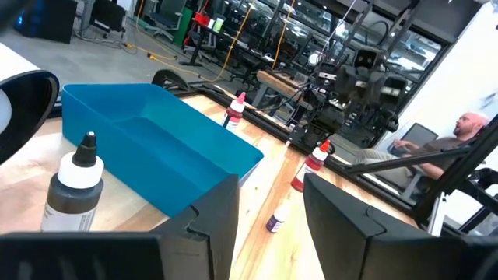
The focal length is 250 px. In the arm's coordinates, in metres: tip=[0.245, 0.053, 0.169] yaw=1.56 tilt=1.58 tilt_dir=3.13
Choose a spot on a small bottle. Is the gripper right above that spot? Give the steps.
Small bottle: at (76, 183)
Where the gripper would land: below the picture
Gap right in the picture: about -0.105 m
Gap up in the picture: about 0.060 m
Picture right, in the arm's axes = (cos(yaw), sin(yaw)) = (cos(1.56), sin(1.56)) = (0.011, 1.000)
Picture up, in the arm's axes = (-sin(yaw), cos(yaw)) = (-1.000, 0.011)
Move = gap right * picture right + gap up * picture up = -0.105 * (0.011, 1.000) + 0.060 * (-1.000, 0.011) = (-0.061, -0.104) m
New position = tip + move = (0.245, 0.053) + (-0.061, -0.104) = (0.184, -0.051) m
Distance to move = sqrt((-0.061)^2 + (-0.104)^2) = 0.121 m
Lined up (within 0.02 m)? 0.121 >= 0.02, so no
